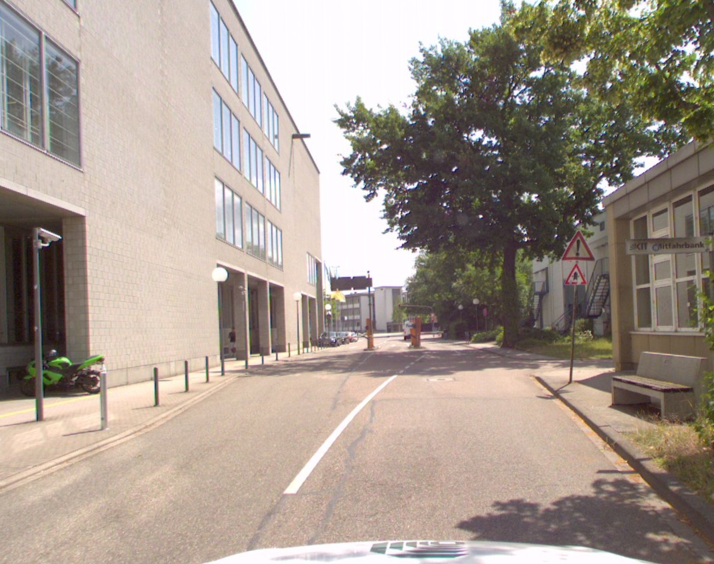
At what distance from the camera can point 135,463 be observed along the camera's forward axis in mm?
7233

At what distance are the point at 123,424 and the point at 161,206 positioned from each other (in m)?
13.0

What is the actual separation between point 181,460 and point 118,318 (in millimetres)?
11963

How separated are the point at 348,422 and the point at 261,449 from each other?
201cm

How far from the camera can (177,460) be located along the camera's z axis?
280 inches

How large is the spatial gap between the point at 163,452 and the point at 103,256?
1110cm

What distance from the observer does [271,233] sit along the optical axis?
4033cm

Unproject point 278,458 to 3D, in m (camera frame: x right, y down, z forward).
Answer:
(-0.90, 2.07, 6.81)

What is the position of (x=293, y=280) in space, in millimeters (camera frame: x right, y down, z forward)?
(-4814, 24, 47218)

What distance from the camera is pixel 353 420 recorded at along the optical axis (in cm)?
923

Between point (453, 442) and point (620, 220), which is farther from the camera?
point (620, 220)

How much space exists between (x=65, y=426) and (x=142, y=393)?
227 inches

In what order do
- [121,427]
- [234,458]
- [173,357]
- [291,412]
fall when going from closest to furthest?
[234,458], [121,427], [291,412], [173,357]

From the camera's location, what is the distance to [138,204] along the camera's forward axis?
19.9 m

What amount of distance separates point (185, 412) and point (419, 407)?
4.73m

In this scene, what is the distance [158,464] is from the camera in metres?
7.07

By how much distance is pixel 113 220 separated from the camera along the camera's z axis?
59.5ft

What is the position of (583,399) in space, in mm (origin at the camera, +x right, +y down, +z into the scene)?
(4134, 2114, 10014)

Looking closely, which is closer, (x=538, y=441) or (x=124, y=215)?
(x=538, y=441)

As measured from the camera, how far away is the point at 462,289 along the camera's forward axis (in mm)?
64730

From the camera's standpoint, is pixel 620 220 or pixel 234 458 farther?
pixel 620 220

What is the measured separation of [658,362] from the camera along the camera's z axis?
8.72 m

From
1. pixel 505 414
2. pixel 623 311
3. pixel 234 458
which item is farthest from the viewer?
pixel 623 311
